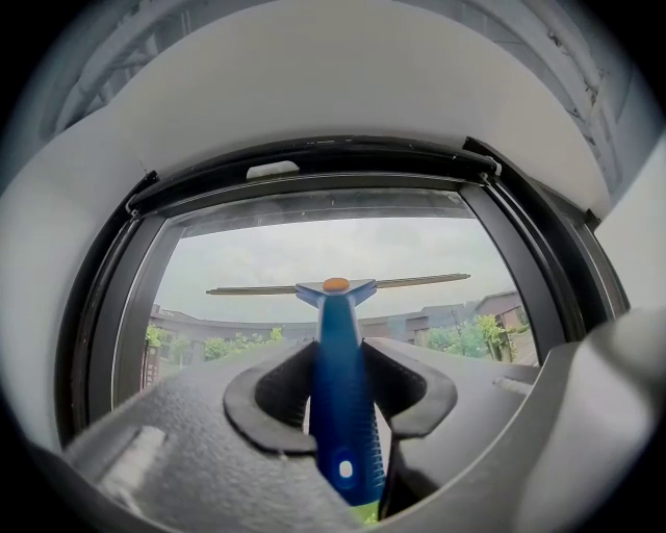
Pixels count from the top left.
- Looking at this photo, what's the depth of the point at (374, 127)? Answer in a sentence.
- The point at (374, 127) sits about 26.7 centimeters away.
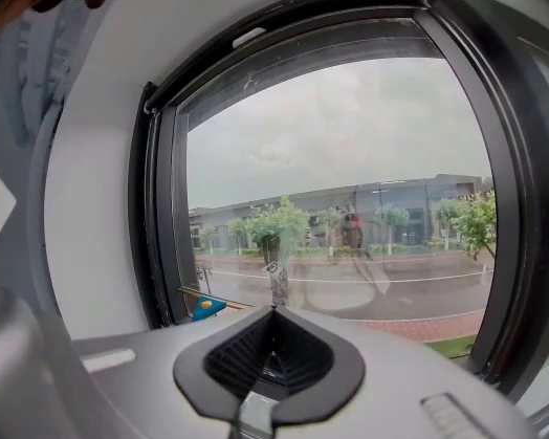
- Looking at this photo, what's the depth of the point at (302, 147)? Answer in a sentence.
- The point at (302, 147) sits about 29.2 centimeters away.
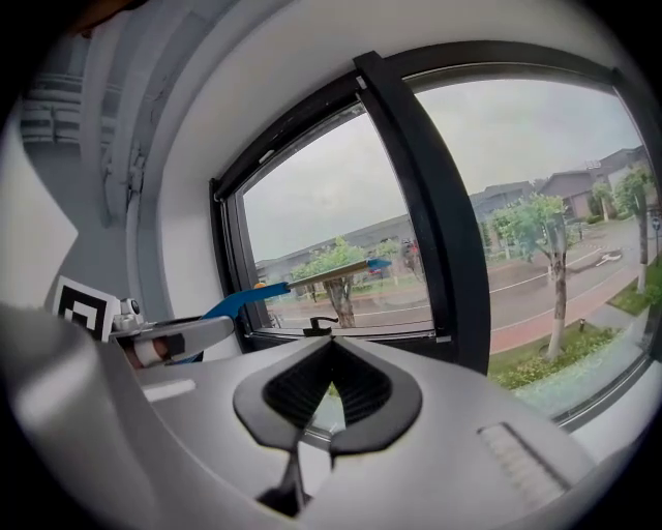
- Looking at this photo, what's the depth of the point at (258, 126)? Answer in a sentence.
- The point at (258, 126) sits about 48.3 centimeters away.
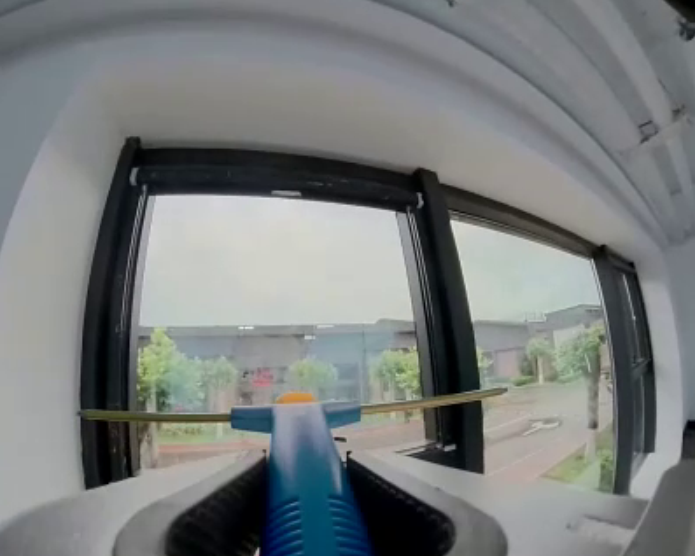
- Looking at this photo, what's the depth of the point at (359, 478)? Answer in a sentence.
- The point at (359, 478) sits about 7.5 centimeters away.
